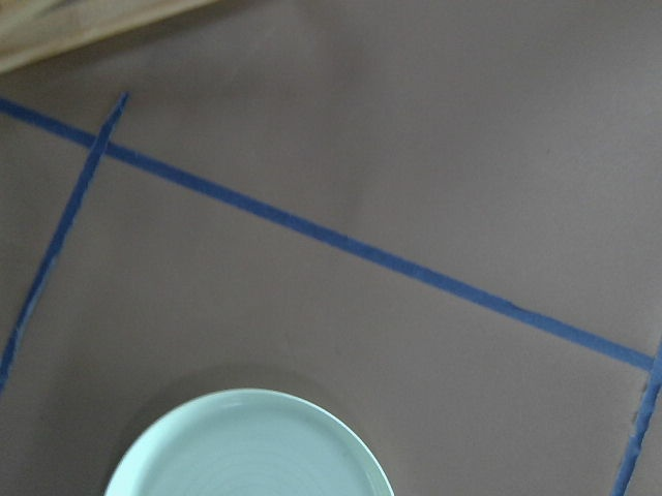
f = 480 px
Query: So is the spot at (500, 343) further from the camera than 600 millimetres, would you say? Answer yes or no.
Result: No.
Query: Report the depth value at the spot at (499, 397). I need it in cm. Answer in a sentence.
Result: Relative to the camera, the spot at (499, 397) sits at a depth of 32.3 centimetres.
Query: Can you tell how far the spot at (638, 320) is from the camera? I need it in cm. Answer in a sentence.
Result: The distance from the camera to the spot at (638, 320) is 32.7 centimetres.
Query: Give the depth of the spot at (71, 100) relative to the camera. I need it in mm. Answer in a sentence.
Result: The range from the camera to the spot at (71, 100) is 343 millimetres.
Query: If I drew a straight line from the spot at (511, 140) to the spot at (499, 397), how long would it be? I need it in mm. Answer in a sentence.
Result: As the crow flies, the spot at (511, 140) to the spot at (499, 397) is 178 millimetres.
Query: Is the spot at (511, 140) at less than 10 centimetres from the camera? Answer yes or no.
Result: No.
